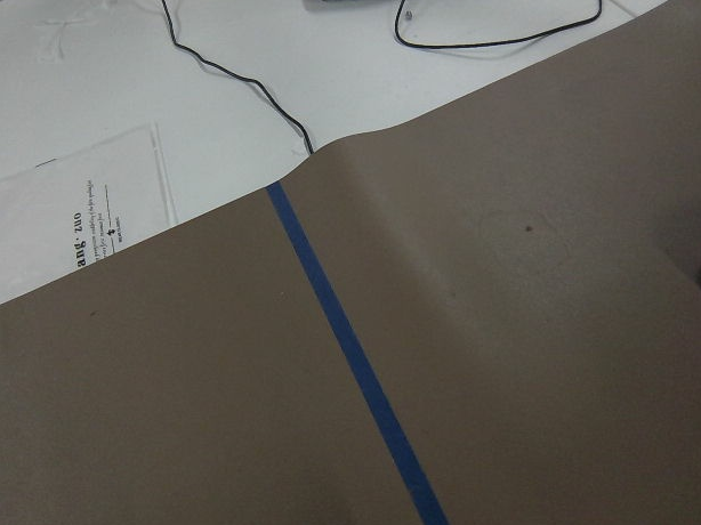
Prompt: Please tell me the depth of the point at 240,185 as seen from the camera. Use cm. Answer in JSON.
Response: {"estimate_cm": 50.7}

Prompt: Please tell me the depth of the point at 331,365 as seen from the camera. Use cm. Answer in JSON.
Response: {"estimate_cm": 28.0}

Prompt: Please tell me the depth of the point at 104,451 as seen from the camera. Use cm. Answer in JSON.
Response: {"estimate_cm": 27.6}

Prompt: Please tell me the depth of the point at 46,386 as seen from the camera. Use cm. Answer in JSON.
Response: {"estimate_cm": 30.3}

